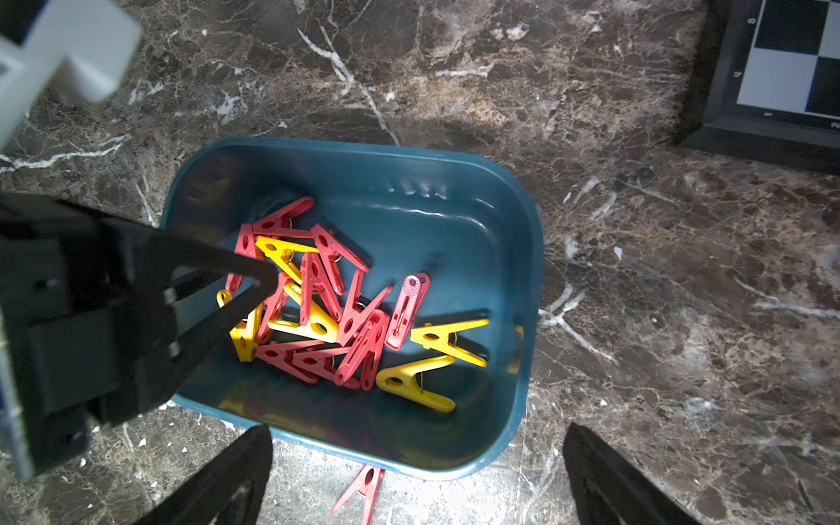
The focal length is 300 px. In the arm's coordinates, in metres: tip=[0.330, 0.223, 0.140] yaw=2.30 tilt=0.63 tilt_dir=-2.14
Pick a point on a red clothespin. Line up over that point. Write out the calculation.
Red clothespin: pixel (415, 285)
Spot straight below the gripper: (450, 369)
Error right in the picture ≈ -0.022 m
Error up in the picture ≈ 0.056 m
Picture right, in the arm's axes = (cos(yaw), sin(yaw)) = (cos(2.30), sin(2.30)) = (-0.666, 0.746)
Picture up, in the arm's axes = (-sin(yaw), cos(yaw)) = (-0.746, -0.666)
Move = error right × picture right + error up × picture up = -0.022 × (-0.666, 0.746) + 0.056 × (-0.746, -0.666) = (-0.027, -0.054) m
Goal = tip + move = (0.330, 0.223) + (-0.027, -0.054) = (0.303, 0.169) m
Length of the move = √((-0.027)² + (-0.054)²) = 0.060 m
Lined up before moving (within 0.02 m)? 0.060 ≥ 0.02, so no
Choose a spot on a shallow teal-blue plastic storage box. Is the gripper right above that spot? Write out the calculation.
Shallow teal-blue plastic storage box: pixel (433, 212)
Spot straight below the gripper: (450, 369)
Error right in the picture ≈ -0.012 m
Error up in the picture ≈ 0.110 m
Picture right, in the arm's axes = (cos(yaw), sin(yaw)) = (cos(2.30), sin(2.30)) = (-0.666, 0.746)
Picture up, in the arm's axes = (-sin(yaw), cos(yaw)) = (-0.746, -0.666)
Move = error right × picture right + error up × picture up = -0.012 × (-0.666, 0.746) + 0.110 × (-0.746, -0.666) = (-0.074, -0.082) m
Goal = tip + move = (0.330, 0.223) + (-0.074, -0.082) = (0.256, 0.141) m
Length of the move = √((-0.074)² + (-0.082)²) = 0.110 m
Lined up (within 0.02 m)? 0.110 ≥ 0.02, so no
